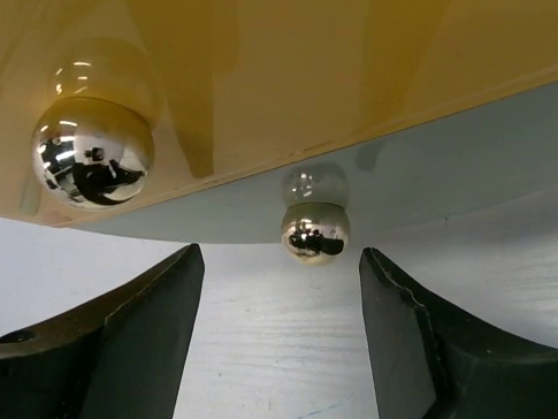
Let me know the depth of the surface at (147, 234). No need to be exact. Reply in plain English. The range from the camera to the surface at (147, 234) is 7in.
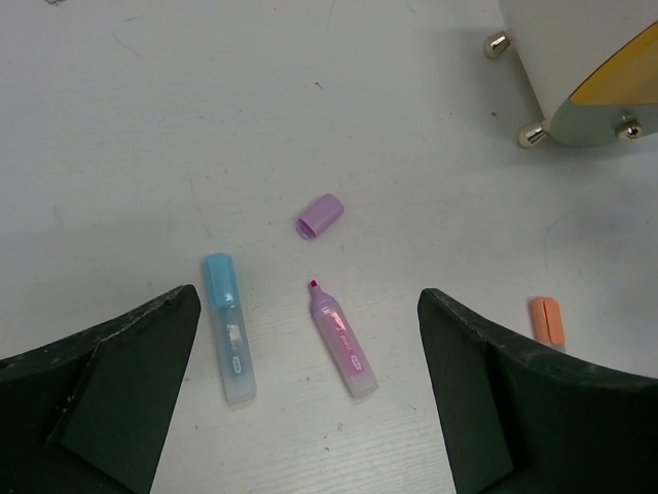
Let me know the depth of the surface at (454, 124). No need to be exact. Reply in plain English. The range from the camera to the surface at (454, 124) is 17in.
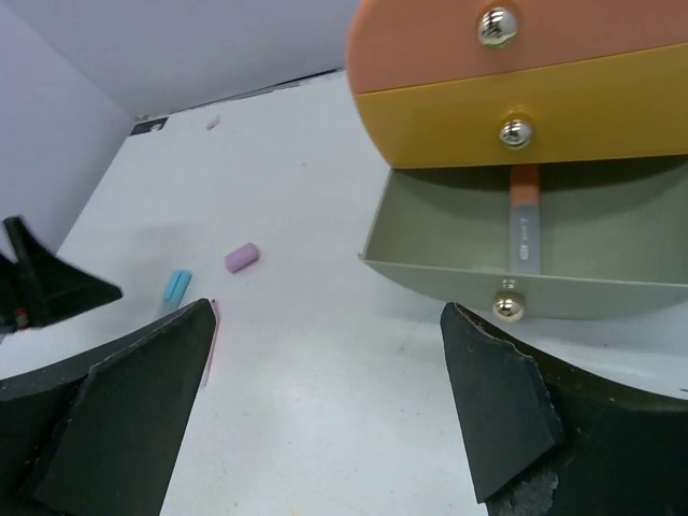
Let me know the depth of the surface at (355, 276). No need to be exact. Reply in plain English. The range from the camera to the surface at (355, 276) is 17in.
